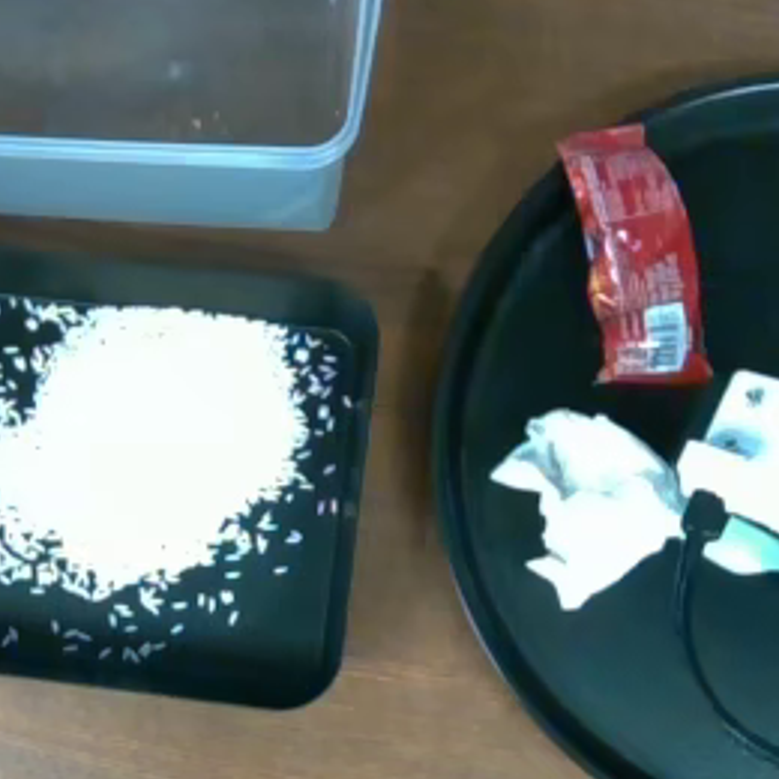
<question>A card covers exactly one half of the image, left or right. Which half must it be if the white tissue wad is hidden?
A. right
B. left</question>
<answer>A</answer>
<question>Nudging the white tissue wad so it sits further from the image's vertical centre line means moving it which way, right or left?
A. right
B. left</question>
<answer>A</answer>
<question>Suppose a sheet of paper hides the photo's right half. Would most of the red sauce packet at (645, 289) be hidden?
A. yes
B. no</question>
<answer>A</answer>
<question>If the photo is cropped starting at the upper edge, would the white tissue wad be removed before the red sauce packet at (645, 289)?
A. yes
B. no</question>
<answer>B</answer>
